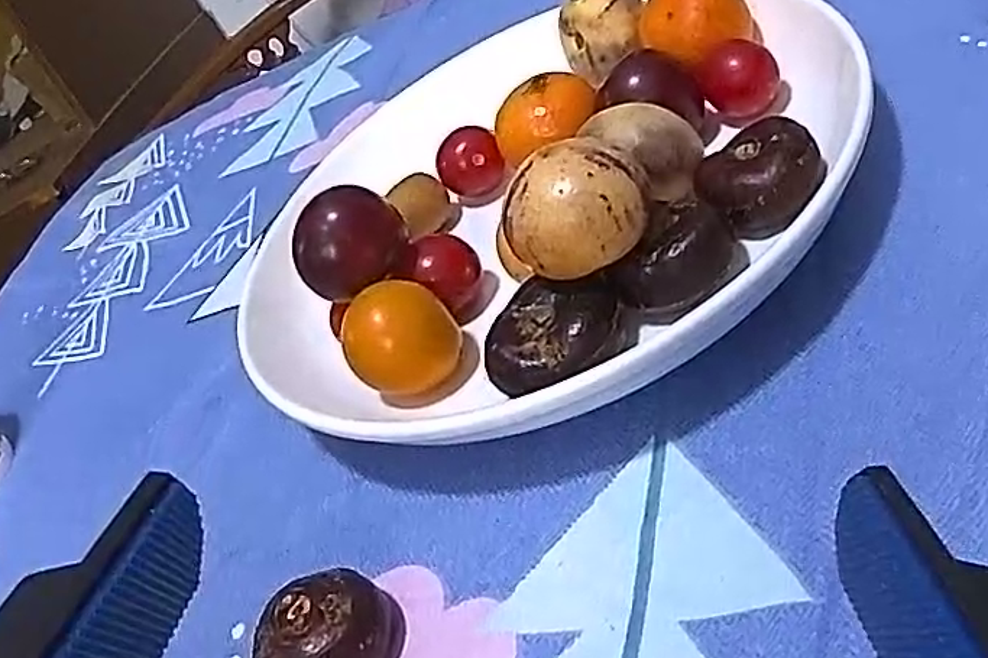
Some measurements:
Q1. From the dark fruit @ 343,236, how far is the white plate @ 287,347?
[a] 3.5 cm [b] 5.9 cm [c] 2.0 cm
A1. b

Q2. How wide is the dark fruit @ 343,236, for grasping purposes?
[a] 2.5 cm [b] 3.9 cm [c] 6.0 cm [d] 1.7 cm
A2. b

